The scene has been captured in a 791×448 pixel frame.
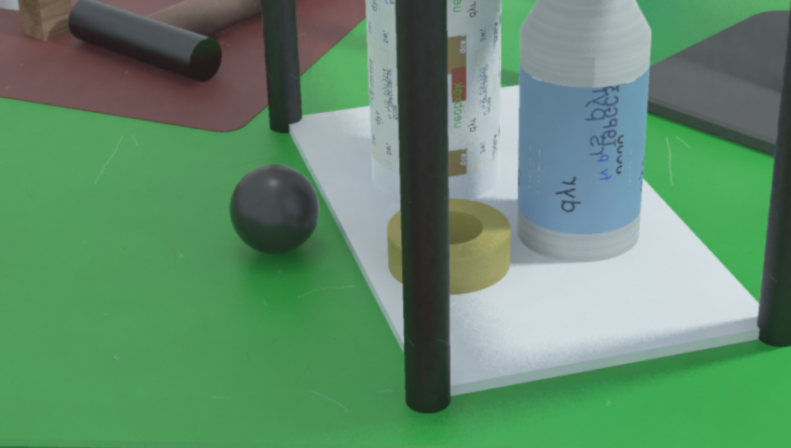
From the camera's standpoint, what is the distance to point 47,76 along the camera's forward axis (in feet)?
3.089

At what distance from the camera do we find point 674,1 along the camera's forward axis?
1026mm

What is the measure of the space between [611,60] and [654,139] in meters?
0.179

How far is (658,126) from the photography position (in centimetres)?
86.1

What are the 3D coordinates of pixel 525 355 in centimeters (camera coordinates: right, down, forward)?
(5.5, 5.5, 65.8)

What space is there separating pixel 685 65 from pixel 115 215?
34.5cm

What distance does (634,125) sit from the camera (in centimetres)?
70.0

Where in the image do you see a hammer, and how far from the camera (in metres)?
(162,33), 0.930 metres

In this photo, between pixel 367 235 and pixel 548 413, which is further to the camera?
pixel 367 235

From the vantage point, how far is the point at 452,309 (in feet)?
2.268

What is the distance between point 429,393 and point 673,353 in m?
0.112

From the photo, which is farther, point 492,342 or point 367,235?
point 367,235

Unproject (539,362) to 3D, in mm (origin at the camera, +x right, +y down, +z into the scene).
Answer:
(60, 58, 653)

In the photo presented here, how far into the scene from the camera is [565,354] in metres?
0.658

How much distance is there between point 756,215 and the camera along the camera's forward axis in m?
0.770

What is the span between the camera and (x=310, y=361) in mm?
667

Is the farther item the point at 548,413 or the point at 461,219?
the point at 461,219

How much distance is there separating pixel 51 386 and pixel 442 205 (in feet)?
0.626
